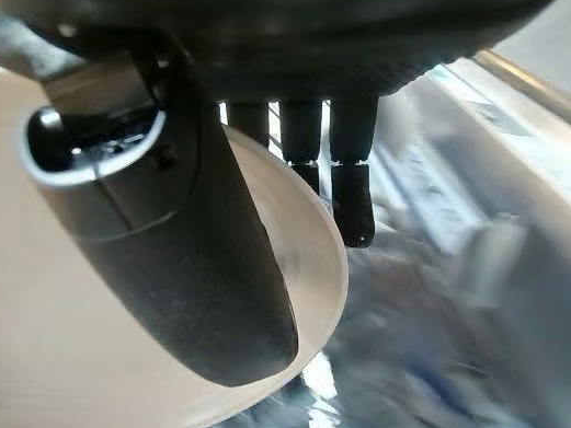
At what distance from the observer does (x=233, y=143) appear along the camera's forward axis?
0.083m

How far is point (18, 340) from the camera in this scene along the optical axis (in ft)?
0.471

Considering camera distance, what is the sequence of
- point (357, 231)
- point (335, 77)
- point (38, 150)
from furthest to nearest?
point (357, 231)
point (335, 77)
point (38, 150)

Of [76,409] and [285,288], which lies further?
[76,409]

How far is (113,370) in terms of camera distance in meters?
0.169

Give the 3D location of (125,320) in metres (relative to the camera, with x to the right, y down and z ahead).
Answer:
(-0.081, 0.054, 0.160)

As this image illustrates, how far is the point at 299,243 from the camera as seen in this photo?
0.123 meters

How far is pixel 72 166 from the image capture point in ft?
0.152

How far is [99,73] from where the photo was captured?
45 mm

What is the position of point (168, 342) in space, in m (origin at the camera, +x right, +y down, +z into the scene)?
(-0.026, 0.028, 0.070)

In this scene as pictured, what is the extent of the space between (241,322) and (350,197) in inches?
3.02

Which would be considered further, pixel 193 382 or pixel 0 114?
pixel 193 382

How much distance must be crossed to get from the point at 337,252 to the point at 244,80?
0.200 ft

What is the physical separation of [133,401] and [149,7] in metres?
0.195

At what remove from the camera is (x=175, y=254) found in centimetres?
5.5

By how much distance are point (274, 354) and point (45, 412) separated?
0.154 meters

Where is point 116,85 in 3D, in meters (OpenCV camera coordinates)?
(-0.023, -0.018, 0.045)

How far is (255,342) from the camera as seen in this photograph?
0.078 m

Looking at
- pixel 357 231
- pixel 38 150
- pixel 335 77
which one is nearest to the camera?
pixel 38 150

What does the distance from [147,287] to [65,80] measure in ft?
0.113

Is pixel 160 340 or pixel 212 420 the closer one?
pixel 160 340

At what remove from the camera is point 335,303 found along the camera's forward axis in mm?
123

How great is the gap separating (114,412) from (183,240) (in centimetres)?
17.2
